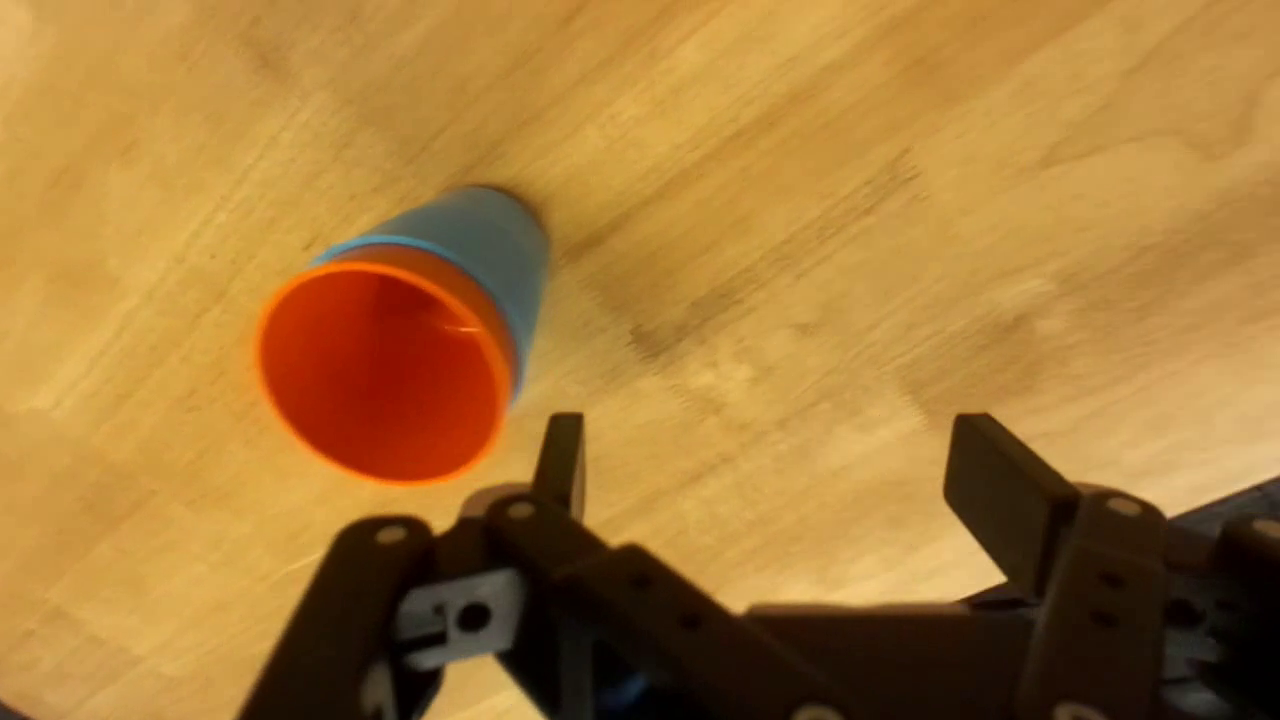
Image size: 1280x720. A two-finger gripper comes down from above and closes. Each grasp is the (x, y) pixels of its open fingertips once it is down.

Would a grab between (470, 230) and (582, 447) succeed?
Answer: No

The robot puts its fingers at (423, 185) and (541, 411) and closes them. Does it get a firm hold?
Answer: Yes

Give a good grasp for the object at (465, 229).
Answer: [[289, 256], [520, 418]]

